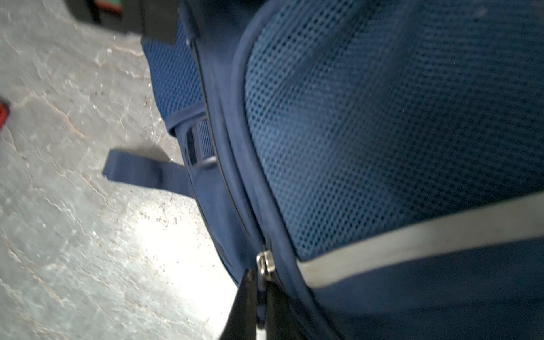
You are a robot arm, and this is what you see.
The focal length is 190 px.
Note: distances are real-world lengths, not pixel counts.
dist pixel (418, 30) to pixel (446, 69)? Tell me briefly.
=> Approximately 1.5 centimeters.
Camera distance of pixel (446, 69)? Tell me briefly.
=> 6.0 centimeters from the camera.
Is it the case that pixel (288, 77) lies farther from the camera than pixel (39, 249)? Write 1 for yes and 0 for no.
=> 0
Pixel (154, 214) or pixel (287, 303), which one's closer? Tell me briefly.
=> Pixel (287, 303) is closer to the camera.
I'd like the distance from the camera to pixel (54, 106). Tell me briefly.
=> Estimated at 19.9 centimeters.
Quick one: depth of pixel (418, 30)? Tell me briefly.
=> I'd estimate 6.2 centimeters.
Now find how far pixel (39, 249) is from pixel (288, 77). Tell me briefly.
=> That's roughly 27.1 centimeters.
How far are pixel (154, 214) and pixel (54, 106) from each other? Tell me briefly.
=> About 15.5 centimeters, straight-line.
